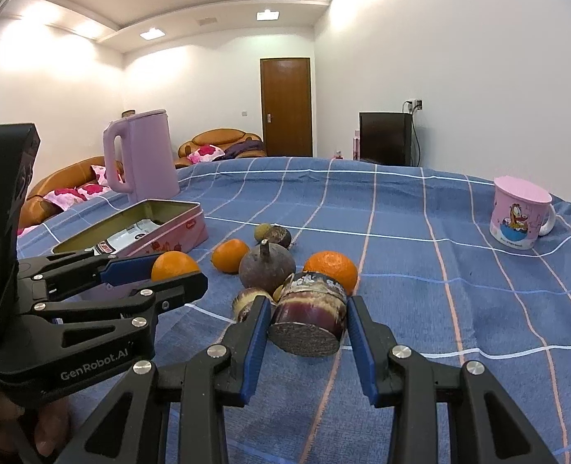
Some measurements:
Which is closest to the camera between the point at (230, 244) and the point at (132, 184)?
The point at (230, 244).
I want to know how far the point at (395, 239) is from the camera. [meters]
0.299m.
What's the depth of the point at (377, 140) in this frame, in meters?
1.804m.
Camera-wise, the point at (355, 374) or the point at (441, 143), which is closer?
The point at (355, 374).
